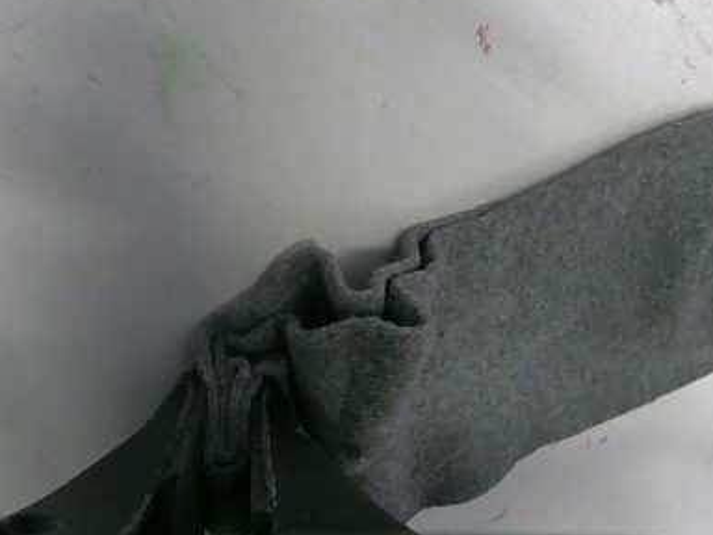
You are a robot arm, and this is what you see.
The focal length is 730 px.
Measured from the camera, is the spot at pixel 392,478 farther than the spot at pixel 268,368?
[A] Yes [B] No

A

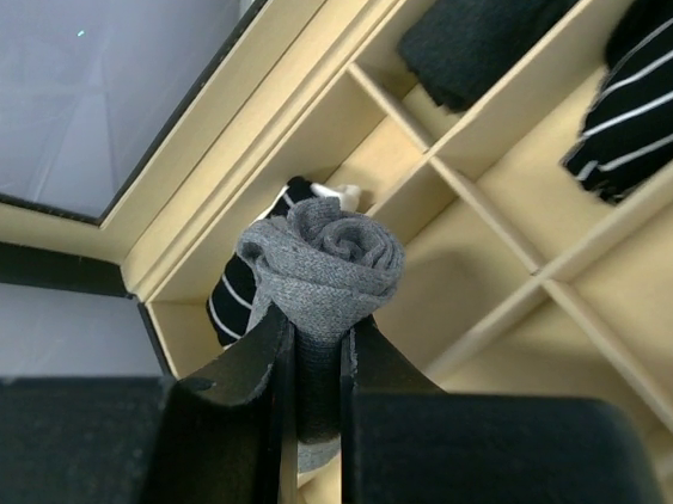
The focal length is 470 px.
Measured from the camera, is the spot at pixel 581,376 farther than the spot at pixel 236,163?
[A] Yes [B] No

B

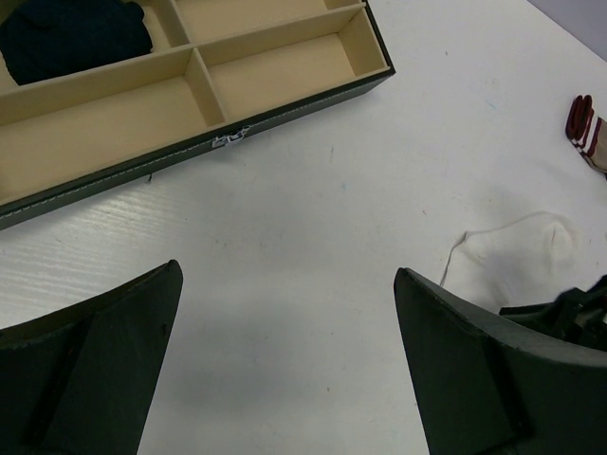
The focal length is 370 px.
Measured from the camera, is the spot at pixel 19,28 farther than the spot at pixel 509,300?
[A] No [B] Yes

A

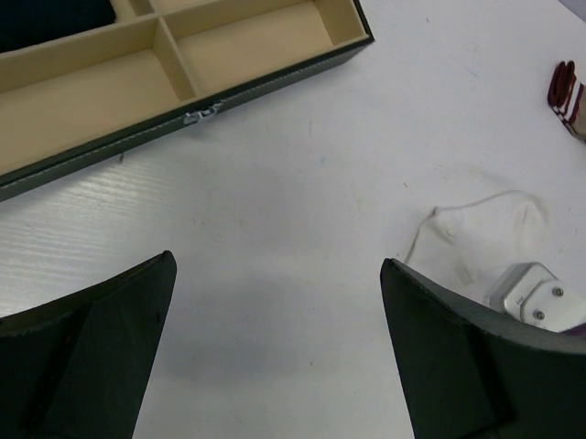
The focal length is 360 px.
Measured from the camera, is the spot at pixel 461,269 farther than the spot at pixel 74,283?
[A] No [B] Yes

B

